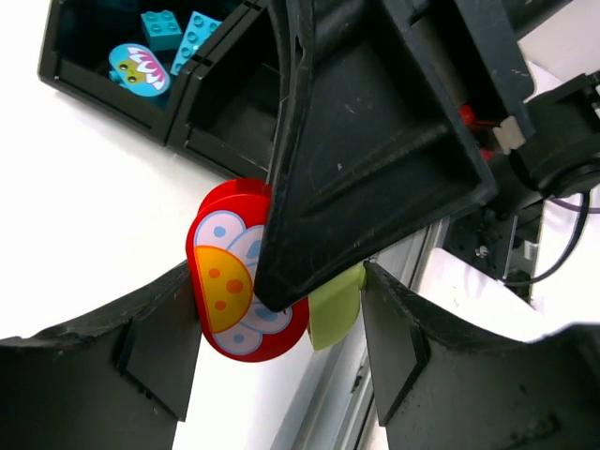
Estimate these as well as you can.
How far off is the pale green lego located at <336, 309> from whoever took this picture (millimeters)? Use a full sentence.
Looking through the camera, the pale green lego located at <336, 309> is about 133 mm away.
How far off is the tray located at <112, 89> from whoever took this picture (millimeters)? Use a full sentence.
Looking through the camera, the tray located at <112, 89> is about 302 mm away.
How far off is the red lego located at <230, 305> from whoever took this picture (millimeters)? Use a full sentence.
Looking through the camera, the red lego located at <230, 305> is about 123 mm away.
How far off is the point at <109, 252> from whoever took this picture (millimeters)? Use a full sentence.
Looking through the camera, the point at <109, 252> is about 290 mm away.
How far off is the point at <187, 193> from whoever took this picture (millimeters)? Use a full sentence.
Looking through the camera, the point at <187, 193> is about 329 mm away.
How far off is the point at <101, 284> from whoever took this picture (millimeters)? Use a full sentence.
Looking through the camera, the point at <101, 284> is about 279 mm away.
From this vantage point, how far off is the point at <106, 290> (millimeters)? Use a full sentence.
The point at <106, 290> appears at a camera distance of 279 mm.
